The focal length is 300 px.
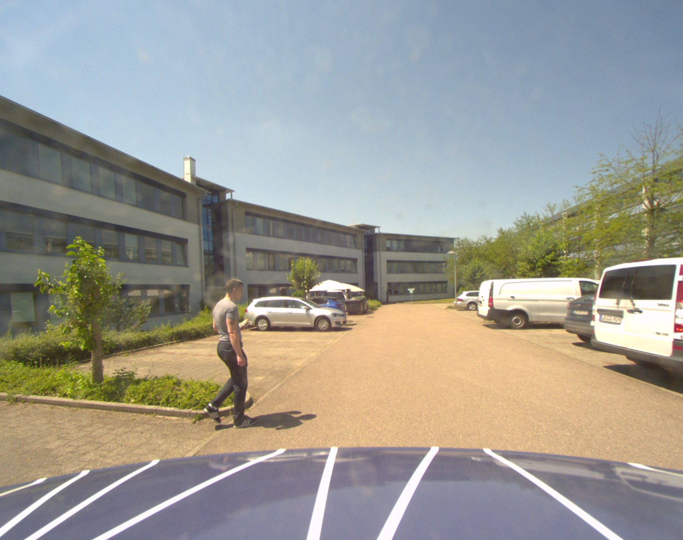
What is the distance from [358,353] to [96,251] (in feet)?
49.1

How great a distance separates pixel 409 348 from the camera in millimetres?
8581

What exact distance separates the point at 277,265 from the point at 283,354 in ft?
70.4

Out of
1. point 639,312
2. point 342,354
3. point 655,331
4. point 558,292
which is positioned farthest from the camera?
point 558,292

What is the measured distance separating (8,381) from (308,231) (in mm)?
28807

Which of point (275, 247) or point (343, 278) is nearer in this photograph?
point (275, 247)

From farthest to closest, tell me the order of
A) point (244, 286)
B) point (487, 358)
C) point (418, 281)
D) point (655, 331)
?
point (418, 281) > point (244, 286) > point (487, 358) > point (655, 331)

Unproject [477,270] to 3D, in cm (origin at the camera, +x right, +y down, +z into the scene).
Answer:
(1055, 9, 2342)

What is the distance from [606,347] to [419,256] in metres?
42.0

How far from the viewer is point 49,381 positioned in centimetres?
468

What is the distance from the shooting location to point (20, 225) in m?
12.1

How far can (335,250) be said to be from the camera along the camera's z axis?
36.1 meters

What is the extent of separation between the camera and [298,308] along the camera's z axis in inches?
547

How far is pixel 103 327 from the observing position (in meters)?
9.05

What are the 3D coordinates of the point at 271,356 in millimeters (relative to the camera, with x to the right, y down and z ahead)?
(-1943, 2369, 7983)

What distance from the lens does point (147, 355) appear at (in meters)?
8.02

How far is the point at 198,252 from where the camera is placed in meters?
21.9

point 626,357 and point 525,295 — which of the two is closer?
point 626,357

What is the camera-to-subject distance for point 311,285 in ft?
49.2

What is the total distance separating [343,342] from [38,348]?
758 centimetres

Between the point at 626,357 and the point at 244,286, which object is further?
the point at 244,286

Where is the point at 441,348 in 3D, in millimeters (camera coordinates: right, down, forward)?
(2849, 2249, 8416)

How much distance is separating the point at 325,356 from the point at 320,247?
26549mm
